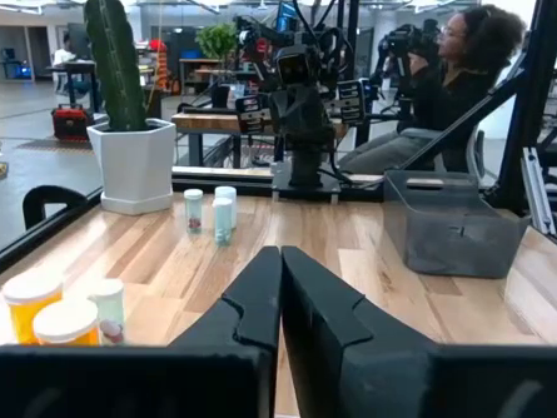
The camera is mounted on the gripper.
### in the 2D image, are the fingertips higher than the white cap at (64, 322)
yes

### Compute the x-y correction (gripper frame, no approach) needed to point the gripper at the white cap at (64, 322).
147mm to the left and 133mm down

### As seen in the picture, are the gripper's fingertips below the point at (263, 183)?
yes

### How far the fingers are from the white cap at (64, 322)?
approximately 248mm

